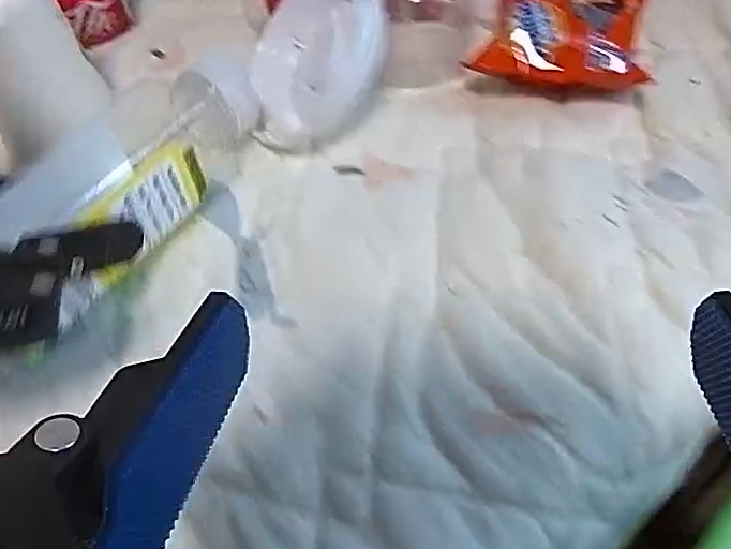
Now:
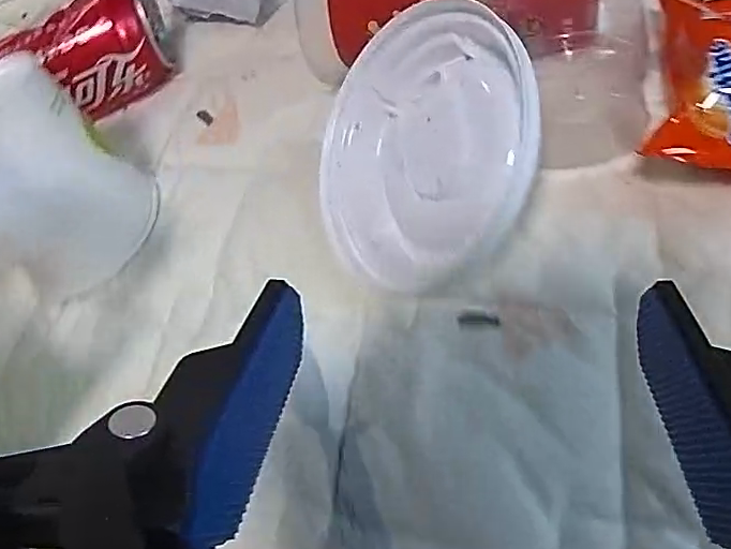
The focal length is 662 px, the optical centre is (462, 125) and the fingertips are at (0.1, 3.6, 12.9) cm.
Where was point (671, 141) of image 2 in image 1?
[487, 61]
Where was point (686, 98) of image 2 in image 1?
[501, 35]
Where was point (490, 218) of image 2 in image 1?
[360, 105]
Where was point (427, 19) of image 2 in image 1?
out of view
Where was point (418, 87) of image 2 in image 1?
[316, 21]
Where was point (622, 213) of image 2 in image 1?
[453, 111]
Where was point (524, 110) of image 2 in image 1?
[381, 33]
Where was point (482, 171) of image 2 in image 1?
[357, 73]
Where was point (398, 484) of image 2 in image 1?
[285, 266]
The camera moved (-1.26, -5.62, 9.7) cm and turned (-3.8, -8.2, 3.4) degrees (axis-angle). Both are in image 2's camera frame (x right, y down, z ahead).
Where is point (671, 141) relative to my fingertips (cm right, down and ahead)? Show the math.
Same point in image 1: (487, 61)
Lens distortion: small
Corrected for the turn = (487, 61) rotated by (3.8, 8.2, -3.4) degrees = (578, 11)
Disparity in y = 11 − 141 = -130 px
Pixels from centre = 11 − 125 = -114 px
Depth = (focal length × move down − pixels from centre × move ahead) / disparity = (662 × (-5.62) − (-114) × 9.7) / (-130) = (-3720.44 − (-1105.8)) / (-130) = -2614.64 / (-130) = 20.1 cm
Right of the camera ≈ 6.6 cm
Down from the camera ≈ 0.5 cm
Offset = (right, down, depth) − fingertips = (6.6, 0.5, 20.1) − (0.1, 3.6, 12.9) = (6.5, -3.1, 7.2) cm
Would closing now pinch that exact spot? no
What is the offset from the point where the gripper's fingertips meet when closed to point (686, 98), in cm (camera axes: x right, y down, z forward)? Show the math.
Same point in image 1: (501, 35)
Lens distortion: small
Corrected for the turn = (501, 35) rotated by (3.8, 8.2, -3.4) degrees = (592, -17)
Disparity in y = -17 − 98 = -115 px
Pixels from centre = -17 − 125 = -142 px
Depth = (focal length × move down − pixels from centre × move ahead) / disparity = (662 × (-5.62) − (-142) × 9.7) / (-115) = (-3720.44 − (-1377.4)) / (-115) = -2343.04 / (-115) = 20.4 cm
Right of the camera ≈ 7.1 cm
Down from the camera ≈ -0.9 cm
Offset = (right, down, depth) − fingertips = (7.1, -0.9, 20.4) − (0.1, 3.6, 12.9) = (7.0, -4.5, 7.5) cm
Would closing now pinch that exact spot? no
